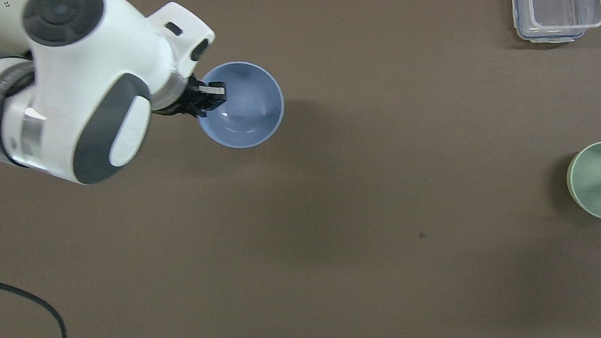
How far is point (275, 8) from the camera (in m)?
0.886
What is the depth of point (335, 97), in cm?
86.2
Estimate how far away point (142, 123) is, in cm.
44.5
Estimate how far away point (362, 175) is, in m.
0.843
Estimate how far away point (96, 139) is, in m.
0.400
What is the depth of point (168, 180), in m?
0.845
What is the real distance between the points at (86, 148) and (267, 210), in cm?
47.5
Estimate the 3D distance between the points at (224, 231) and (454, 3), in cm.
60.7
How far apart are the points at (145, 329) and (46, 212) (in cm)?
28.0
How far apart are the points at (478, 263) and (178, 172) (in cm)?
57.2
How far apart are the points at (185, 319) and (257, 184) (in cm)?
26.7
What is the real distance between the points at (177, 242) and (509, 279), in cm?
60.2
